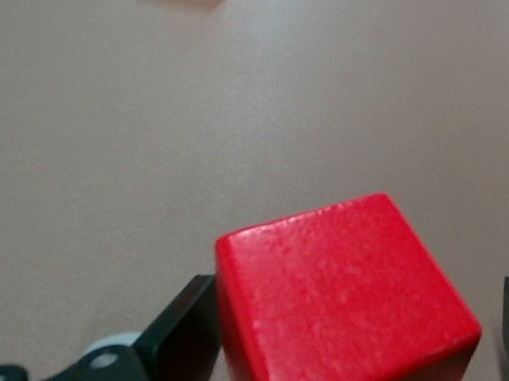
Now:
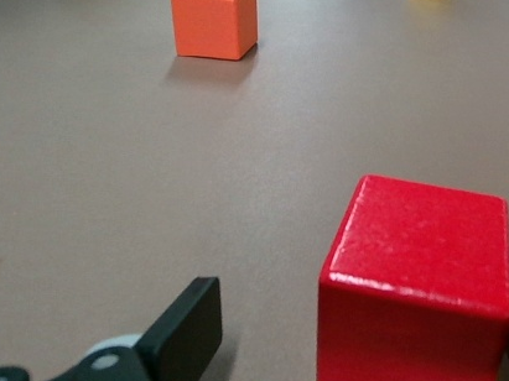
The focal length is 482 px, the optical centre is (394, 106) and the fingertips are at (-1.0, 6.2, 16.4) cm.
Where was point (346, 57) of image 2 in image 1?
out of view
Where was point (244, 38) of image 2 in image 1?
out of view
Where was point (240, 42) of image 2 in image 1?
out of view
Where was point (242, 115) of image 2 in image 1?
[215, 39]
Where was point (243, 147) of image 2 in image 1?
[214, 70]
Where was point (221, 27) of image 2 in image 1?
out of view
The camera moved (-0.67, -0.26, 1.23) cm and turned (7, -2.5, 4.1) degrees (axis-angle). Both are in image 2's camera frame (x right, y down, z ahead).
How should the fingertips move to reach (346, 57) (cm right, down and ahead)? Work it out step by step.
Same point in image 1: out of view, so can't triangulate
Depth by eye ≈ 39.8 cm
Right of the camera = (x - centre x) × depth / focal length = (346 - 394) × 39.8 / 482 = -4.0 cm
Down from the camera = (y - centre y) × depth / focal length = (57 - 106) × 39.8 / 482 = -4.0 cm
Offset = (right, down, depth) - fingertips = (-4.0, -4.0, 39.8) - (-1.0, 6.2, 16.4) = (-3.0, -10.2, 23.4) cm
Between the fingers? no
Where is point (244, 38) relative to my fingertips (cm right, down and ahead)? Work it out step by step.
Same point in image 1: out of view, so can't triangulate
Depth by eye ≈ 37.2 cm
Right of the camera = (x - centre x) × depth / focal length = (244 - 394) × 37.2 / 482 = -11.6 cm
Down from the camera = (y - centre y) × depth / focal length = (38 - 106) × 37.2 / 482 = -5.2 cm
Offset = (right, down, depth) - fingertips = (-11.6, -5.2, 37.2) - (-1.0, 6.2, 16.4) = (-10.6, -11.4, 20.8) cm
Between the fingers? no
